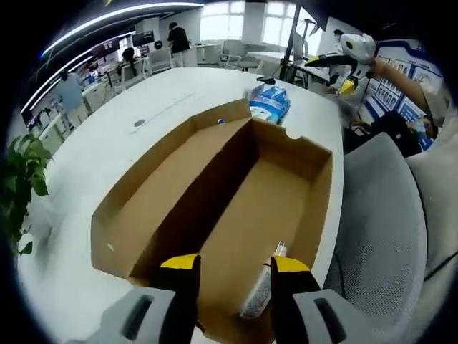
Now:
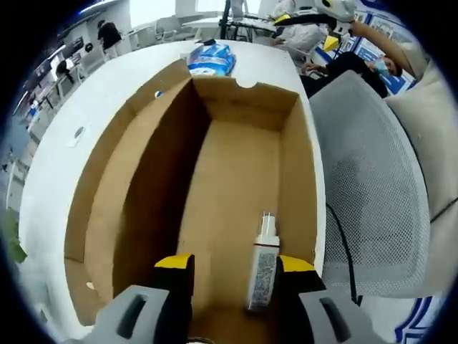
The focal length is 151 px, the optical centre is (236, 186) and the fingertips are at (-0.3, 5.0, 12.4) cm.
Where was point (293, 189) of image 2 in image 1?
[308, 229]
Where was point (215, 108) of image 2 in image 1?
[264, 148]
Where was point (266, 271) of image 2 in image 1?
[266, 288]
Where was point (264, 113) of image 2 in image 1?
[301, 163]
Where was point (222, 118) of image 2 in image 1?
[268, 158]
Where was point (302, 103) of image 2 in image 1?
[332, 161]
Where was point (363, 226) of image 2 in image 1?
[362, 279]
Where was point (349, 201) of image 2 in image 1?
[355, 254]
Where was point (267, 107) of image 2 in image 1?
[305, 159]
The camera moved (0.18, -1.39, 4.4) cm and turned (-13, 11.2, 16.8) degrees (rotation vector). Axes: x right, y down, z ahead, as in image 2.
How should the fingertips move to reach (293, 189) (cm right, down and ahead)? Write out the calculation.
In image 1: (308, 229)
Lens distortion: too large to triangulate
Estimated depth: about 16.3 cm
Right of the camera: about 6.5 cm
Down from the camera: about 0.3 cm
From the fingertips = (right, down, depth) - fingertips = (6.5, 0.3, 16.3) - (-0.3, 5.0, 12.4) = (6.8, -4.7, 3.9) cm
Between the fingers? no
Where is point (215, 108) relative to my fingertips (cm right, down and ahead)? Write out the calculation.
In image 1: (264, 148)
Lens distortion: small
With the camera's turn undone = (264, 148) rotated by (13, -11.2, -16.8) degrees = (217, 107)
Parallax in x = 217 - 215 = 2 px, too small to triangulate
Estimated depth: about 21.5 cm
Right of the camera: about -3.3 cm
Down from the camera: about -12.4 cm
From the fingertips = (right, down, depth) - fingertips = (-3.3, -12.4, 21.5) - (-0.3, 5.0, 12.4) = (-3.0, -17.4, 9.1) cm
Between the fingers? no
